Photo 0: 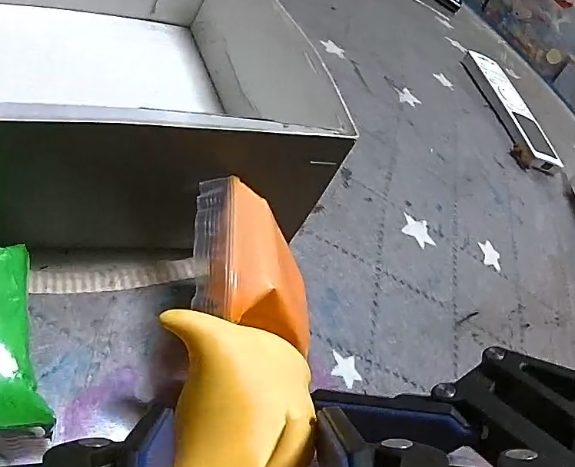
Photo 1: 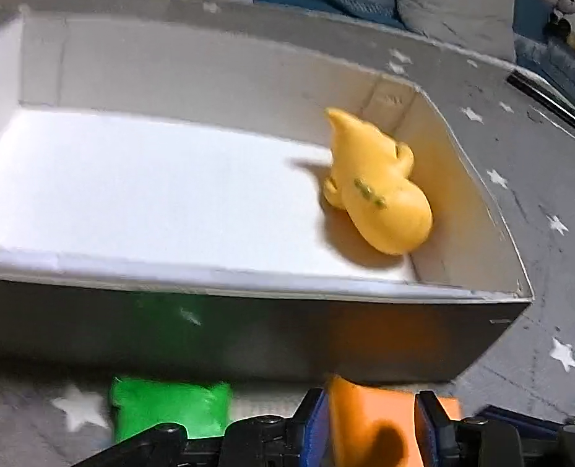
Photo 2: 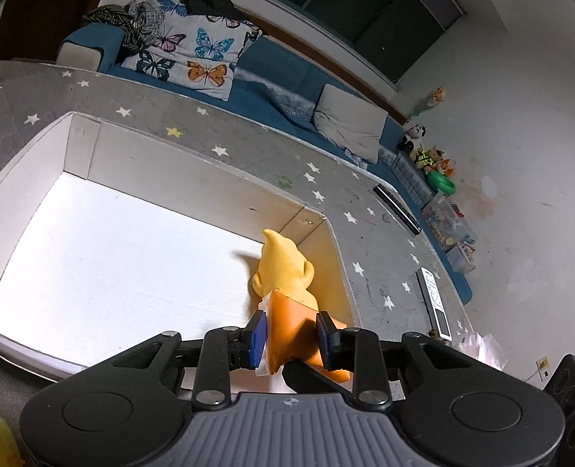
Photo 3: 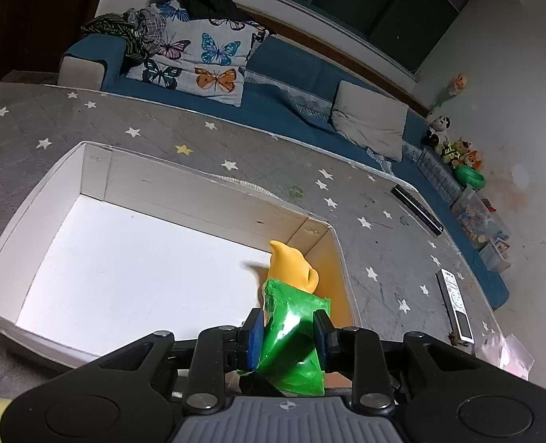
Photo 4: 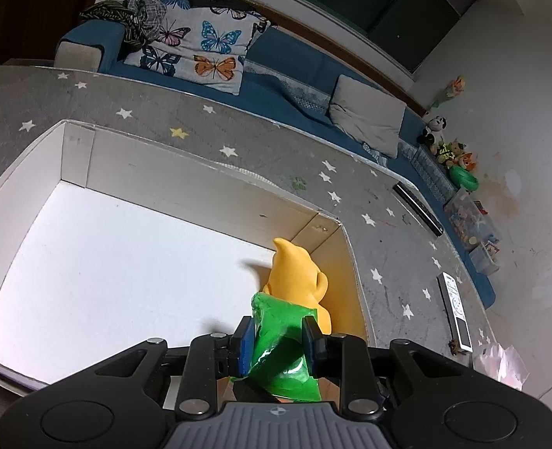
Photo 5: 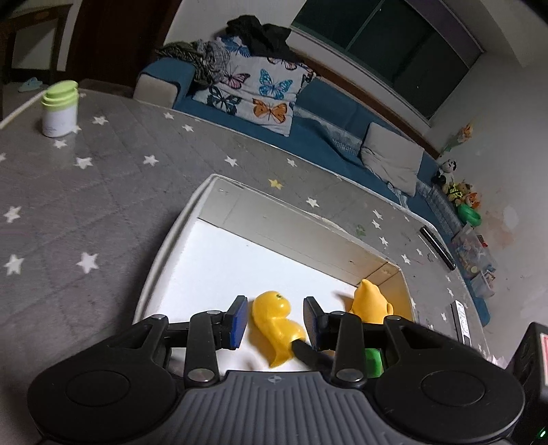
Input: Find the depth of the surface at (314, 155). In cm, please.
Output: The surface at (314, 155) sits about 145.2cm away.
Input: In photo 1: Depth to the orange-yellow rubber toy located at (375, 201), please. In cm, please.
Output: Roughly 23.2cm from the viewpoint.
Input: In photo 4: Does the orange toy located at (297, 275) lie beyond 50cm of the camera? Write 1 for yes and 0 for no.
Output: 0
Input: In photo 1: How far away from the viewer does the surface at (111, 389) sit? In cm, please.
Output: About 17.4cm from the camera.
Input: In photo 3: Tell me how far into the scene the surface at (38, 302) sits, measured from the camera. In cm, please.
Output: Looks like 17.9cm.
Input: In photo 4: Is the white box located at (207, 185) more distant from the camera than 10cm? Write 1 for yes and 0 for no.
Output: 1
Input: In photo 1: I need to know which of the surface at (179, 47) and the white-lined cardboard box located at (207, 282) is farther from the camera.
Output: The surface at (179, 47) is further.
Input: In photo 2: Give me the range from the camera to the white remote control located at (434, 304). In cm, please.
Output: About 44.8cm from the camera.
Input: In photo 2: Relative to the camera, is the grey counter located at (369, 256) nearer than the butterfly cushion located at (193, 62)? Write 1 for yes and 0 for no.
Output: 1
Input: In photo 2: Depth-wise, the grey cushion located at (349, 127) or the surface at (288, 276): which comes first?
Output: The surface at (288, 276) is nearer the lens.
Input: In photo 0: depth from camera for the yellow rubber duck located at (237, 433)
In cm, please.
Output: The depth is 14.4cm.
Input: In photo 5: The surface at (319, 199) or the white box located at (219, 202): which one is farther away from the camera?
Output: The surface at (319, 199) is further away.
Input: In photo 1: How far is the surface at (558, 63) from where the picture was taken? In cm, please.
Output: It's about 195.5cm away.
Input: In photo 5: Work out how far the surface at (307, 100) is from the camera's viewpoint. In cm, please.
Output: 160.0cm, roughly.
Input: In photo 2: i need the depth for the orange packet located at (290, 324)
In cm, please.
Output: 14.4cm, roughly.
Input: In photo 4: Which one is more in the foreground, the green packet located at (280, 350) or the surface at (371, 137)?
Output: Closer: the green packet located at (280, 350)
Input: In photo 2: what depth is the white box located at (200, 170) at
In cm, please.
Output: The camera is 23.7cm from the white box located at (200, 170).
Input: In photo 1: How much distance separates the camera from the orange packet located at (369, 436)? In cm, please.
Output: It's roughly 15.4cm from the lens.
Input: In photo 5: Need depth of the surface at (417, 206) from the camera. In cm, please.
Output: The camera is 186.2cm from the surface at (417, 206).
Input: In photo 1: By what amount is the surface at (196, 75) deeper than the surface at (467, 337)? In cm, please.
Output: by 10.2cm
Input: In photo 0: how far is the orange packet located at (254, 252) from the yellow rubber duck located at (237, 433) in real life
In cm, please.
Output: About 6.4cm, straight-line.
